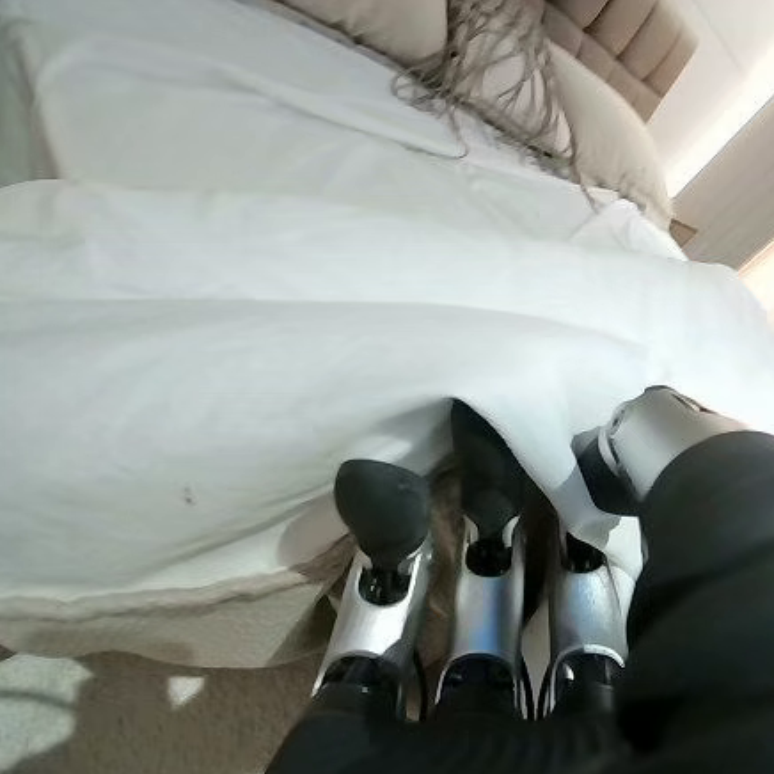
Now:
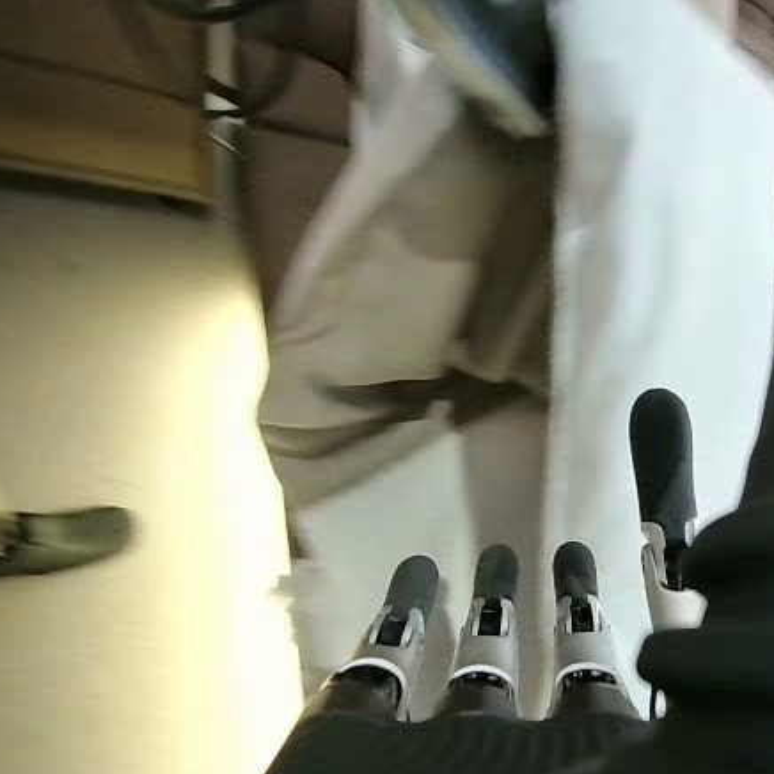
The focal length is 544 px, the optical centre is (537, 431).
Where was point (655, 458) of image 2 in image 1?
moved
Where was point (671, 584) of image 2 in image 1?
on the gripper
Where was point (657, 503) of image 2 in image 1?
on the gripper
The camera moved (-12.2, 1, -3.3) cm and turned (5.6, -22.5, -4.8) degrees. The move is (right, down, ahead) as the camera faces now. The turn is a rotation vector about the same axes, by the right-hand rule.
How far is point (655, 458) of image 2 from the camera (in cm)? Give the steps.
Match in image 1: it moved, so can't triangulate
Estimated depth ≈ 11.9 cm
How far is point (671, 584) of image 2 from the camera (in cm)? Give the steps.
Match in image 1: it moves with the camera, so can't triangulate
Estimated depth ≈ 11.8 cm
